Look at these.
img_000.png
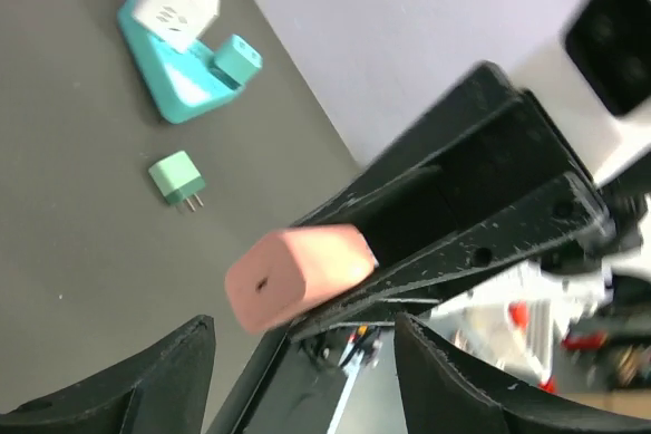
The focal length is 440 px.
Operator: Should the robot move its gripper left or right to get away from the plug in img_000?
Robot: right
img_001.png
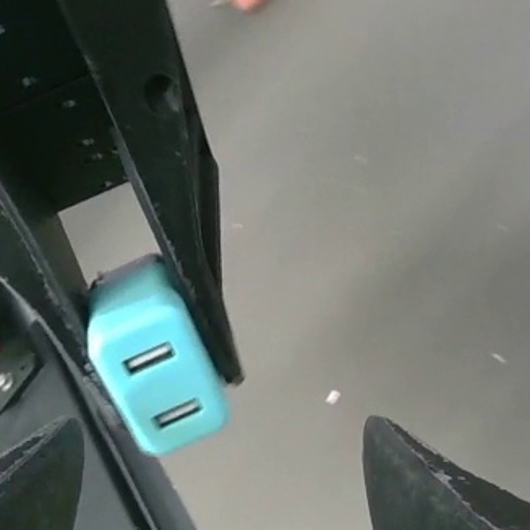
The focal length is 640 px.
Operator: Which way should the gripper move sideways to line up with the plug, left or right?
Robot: left
